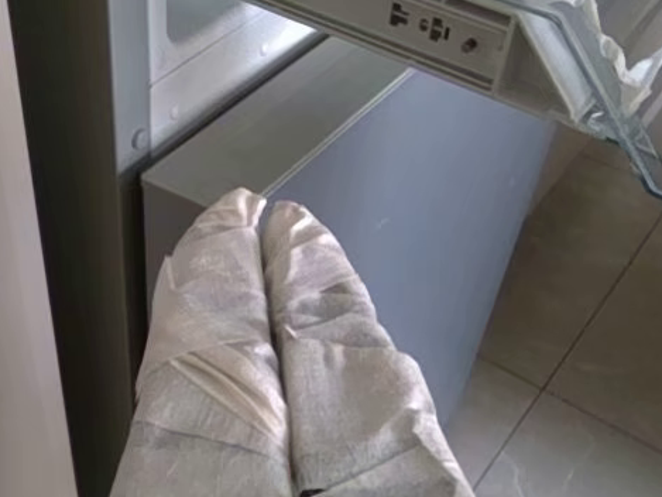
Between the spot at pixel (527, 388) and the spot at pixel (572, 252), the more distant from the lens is the spot at pixel (572, 252).
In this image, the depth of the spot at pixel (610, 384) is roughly 144 cm.
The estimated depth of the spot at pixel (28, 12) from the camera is 39 cm.
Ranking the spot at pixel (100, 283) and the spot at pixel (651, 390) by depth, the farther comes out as the spot at pixel (651, 390).
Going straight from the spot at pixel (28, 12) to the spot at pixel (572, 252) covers 135 cm.
